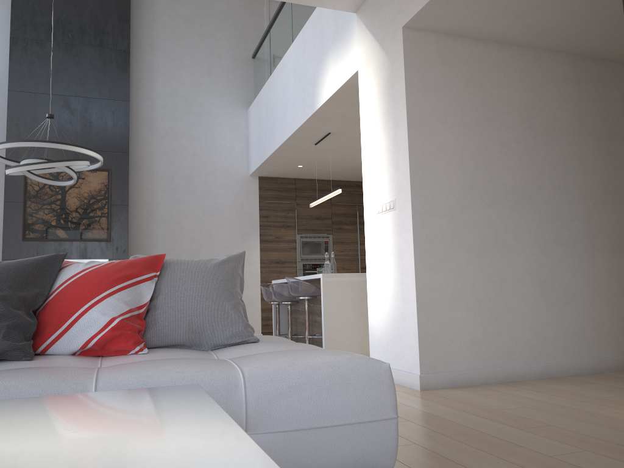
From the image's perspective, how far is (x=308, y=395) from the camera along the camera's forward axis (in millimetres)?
1646

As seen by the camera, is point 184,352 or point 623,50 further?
point 623,50

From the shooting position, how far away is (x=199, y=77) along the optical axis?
8.23 metres

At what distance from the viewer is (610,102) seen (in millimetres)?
4410

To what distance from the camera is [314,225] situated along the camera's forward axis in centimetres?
857

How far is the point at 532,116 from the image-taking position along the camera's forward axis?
4.12 metres

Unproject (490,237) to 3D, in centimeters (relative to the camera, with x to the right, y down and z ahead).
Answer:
(127, 3, 385)

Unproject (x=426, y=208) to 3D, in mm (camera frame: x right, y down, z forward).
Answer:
(783, -178, 3705)

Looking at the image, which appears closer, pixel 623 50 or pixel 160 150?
pixel 623 50

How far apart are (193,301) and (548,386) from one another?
2.53m

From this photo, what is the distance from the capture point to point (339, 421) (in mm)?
1664

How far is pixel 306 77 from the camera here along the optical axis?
5.78 meters

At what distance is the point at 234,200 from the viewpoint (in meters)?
8.18

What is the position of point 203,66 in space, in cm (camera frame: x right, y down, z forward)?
(-166, -257, 827)

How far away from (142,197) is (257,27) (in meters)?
3.31

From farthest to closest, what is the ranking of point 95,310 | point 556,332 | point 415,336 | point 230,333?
point 556,332 → point 415,336 → point 230,333 → point 95,310

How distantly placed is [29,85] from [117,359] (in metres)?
6.44

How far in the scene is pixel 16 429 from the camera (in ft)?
2.61

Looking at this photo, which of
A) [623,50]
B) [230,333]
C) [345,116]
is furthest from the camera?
[345,116]

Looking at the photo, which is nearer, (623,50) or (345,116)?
(623,50)

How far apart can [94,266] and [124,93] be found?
19.6 ft

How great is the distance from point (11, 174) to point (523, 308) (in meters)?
4.83

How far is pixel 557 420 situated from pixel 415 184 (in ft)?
5.65
